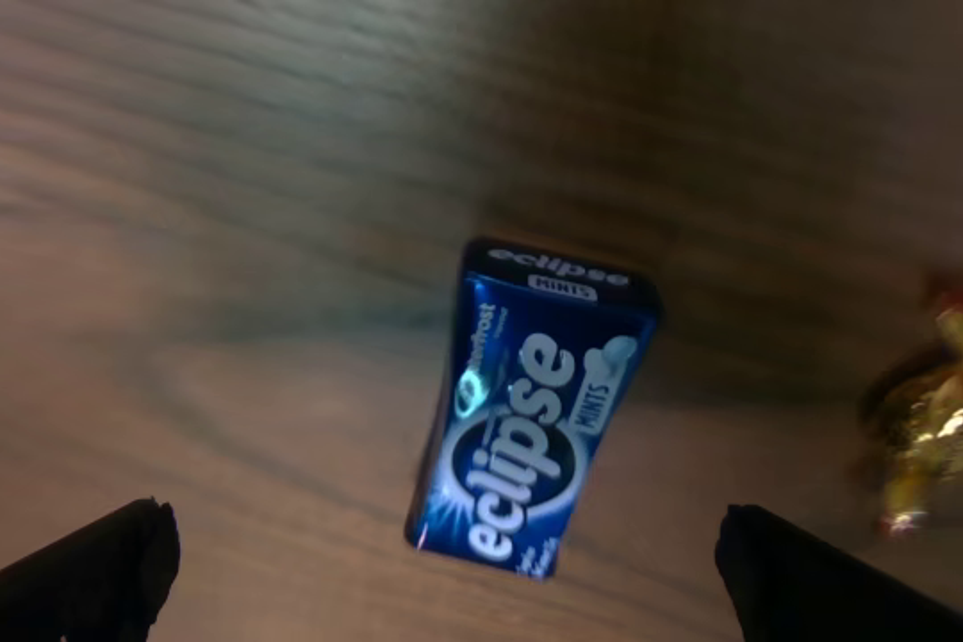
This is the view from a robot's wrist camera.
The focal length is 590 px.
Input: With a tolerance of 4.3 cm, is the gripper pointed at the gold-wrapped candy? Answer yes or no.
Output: no
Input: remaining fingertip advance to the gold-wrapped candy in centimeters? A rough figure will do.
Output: Estimated 3 cm.
